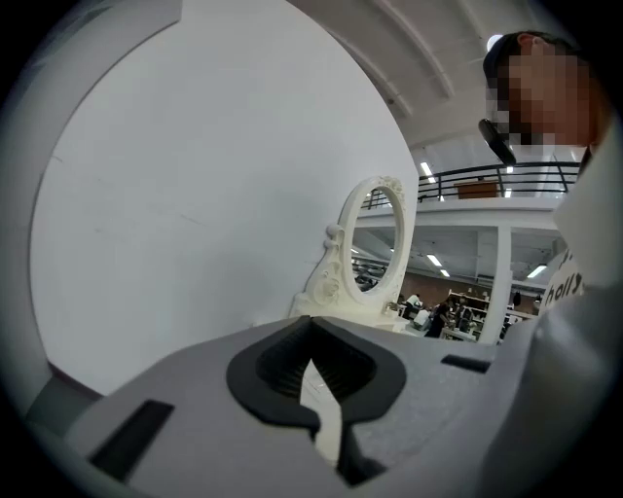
- depth offset point x=432, y=219 relative to point x=231, y=224: 205.9 cm
- larger camera distance point x=331, y=186 or point x=261, y=224: Point x=331, y=186
- point x=316, y=274 distance from viewpoint: 54.4 cm
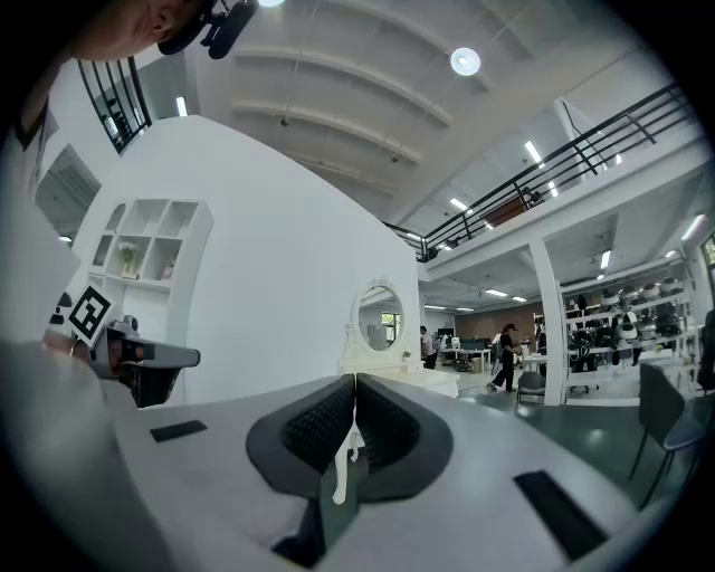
- depth offset point x=449, y=323 relative to point x=302, y=372: 574.8 cm
- larger camera distance the table at x=384, y=363 or point x=250, y=283: The table at x=384, y=363
- point x=380, y=228 distance from viewpoint: 174.0 cm
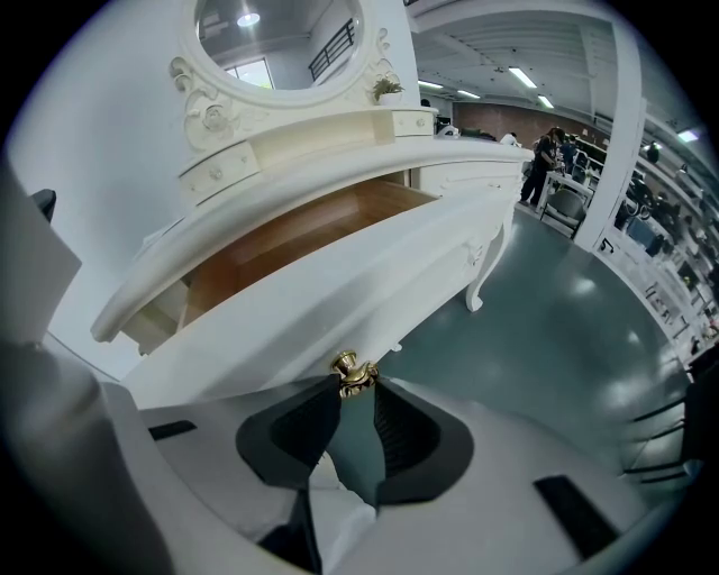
- depth offset point x=470, y=316 relative to point x=329, y=191: 62.2 cm
- larger camera distance point x=518, y=270 or point x=483, y=172: Point x=518, y=270
- point x=305, y=145 distance from viewpoint: 36.7 cm
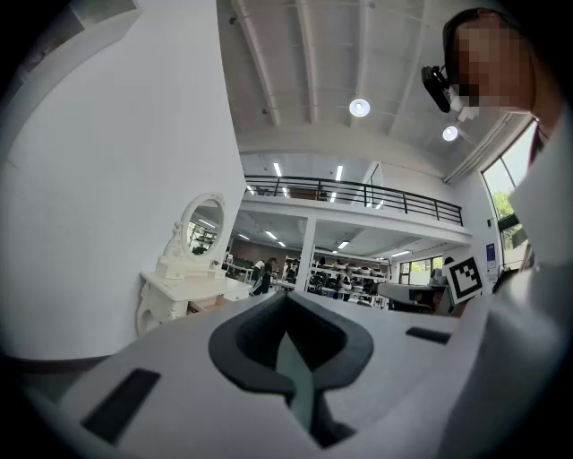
- depth offset the table at x=183, y=291 relative to point x=387, y=286: 43.0 cm
- larger camera distance point x=364, y=125 or point x=278, y=250: Point x=278, y=250
- point x=394, y=142 distance from viewpoint: 396.9 cm
